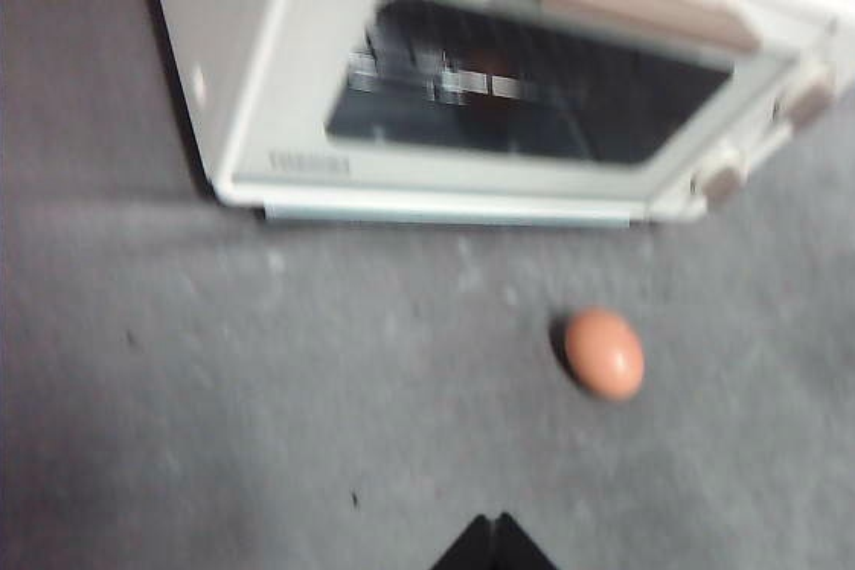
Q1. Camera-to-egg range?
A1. Maybe 423 millimetres.

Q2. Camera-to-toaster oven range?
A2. Maybe 362 millimetres.

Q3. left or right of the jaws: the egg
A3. Confirmed: right.

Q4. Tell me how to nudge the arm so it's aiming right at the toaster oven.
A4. Correction is 23 millimetres to the left and 56 millimetres up.

